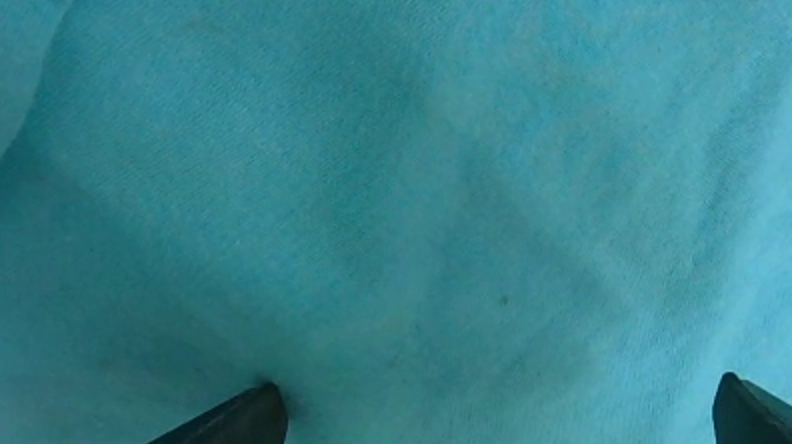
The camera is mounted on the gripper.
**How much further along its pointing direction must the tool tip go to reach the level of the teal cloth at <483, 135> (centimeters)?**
~2.8 centimeters

